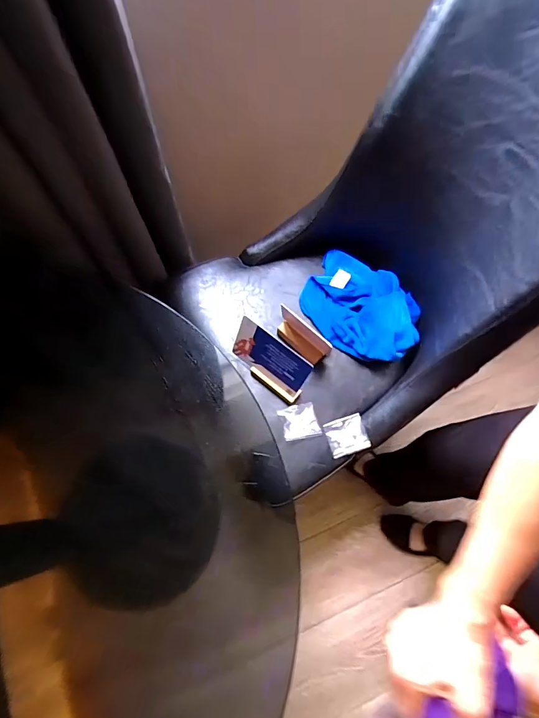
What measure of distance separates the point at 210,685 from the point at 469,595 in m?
0.971

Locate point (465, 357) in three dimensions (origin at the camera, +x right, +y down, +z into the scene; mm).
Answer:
(316, -3, 616)

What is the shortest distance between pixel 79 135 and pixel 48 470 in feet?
2.871

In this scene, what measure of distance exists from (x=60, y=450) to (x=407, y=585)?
102.6cm

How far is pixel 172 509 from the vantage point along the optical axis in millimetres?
1151

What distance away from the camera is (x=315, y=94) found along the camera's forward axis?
46.27 inches

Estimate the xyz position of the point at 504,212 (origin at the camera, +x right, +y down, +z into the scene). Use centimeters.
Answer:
(32.7, -20.4, 53.1)

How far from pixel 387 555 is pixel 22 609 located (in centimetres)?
102.6

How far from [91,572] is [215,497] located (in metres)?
0.377

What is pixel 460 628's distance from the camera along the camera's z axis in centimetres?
34.4

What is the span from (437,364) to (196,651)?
38.82 inches

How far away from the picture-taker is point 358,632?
1.015 metres

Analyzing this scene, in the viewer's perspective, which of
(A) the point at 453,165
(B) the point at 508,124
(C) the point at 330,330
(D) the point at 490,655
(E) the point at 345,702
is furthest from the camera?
(E) the point at 345,702

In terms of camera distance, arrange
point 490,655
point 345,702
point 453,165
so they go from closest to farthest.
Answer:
point 490,655
point 453,165
point 345,702

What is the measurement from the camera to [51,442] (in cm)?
104.4

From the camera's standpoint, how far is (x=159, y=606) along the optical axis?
3.423 ft

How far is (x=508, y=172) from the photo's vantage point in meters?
0.510

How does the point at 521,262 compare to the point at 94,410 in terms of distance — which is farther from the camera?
the point at 94,410

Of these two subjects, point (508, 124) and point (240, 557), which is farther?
point (240, 557)

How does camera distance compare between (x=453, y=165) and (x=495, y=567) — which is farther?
(x=453, y=165)

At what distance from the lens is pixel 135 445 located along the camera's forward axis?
116.3 centimetres

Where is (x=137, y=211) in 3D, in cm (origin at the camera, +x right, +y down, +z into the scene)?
(-23.7, -26.4, 68.2)

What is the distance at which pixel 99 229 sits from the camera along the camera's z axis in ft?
2.203
